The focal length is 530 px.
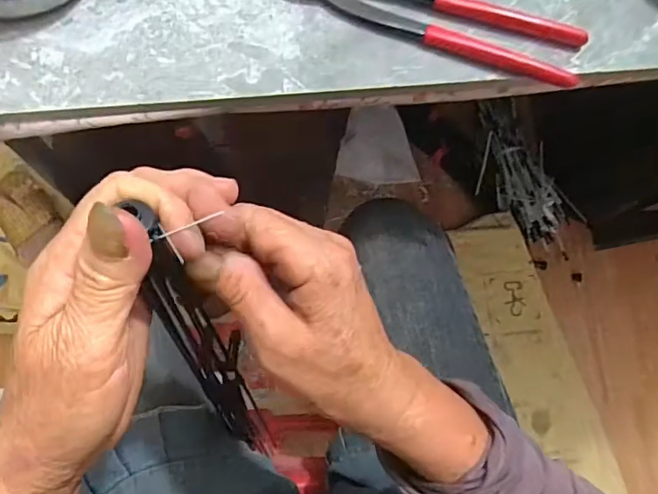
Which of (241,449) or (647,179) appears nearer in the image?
(241,449)

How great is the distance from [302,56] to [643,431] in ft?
3.788

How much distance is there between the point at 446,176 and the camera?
3.930 ft

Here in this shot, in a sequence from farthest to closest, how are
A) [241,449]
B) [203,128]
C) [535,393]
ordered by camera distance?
[535,393] > [203,128] > [241,449]

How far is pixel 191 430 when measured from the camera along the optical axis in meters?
0.444

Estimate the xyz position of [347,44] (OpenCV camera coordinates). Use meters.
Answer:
(0.011, -0.137, 0.370)

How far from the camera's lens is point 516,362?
42.86 inches

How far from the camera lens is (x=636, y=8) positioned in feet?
1.282

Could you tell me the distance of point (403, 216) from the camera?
570mm

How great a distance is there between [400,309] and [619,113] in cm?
80.0

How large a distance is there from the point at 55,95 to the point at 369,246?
31.4 cm

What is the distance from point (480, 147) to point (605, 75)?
32.61 inches

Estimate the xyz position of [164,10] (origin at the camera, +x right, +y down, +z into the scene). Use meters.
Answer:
(-0.116, -0.163, 0.365)

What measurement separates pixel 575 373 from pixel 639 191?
0.358 meters

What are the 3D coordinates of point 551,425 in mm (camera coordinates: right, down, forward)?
(435, 355, 1080)

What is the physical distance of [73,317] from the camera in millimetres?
175

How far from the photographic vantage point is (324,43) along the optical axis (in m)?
0.368

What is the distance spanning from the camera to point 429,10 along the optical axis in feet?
1.227

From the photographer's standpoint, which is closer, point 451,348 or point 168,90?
point 168,90

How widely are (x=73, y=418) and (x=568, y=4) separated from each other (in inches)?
15.88

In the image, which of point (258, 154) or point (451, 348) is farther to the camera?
point (258, 154)

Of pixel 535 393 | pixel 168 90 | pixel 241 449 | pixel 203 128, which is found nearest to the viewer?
pixel 168 90

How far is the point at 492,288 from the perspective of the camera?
3.802 ft
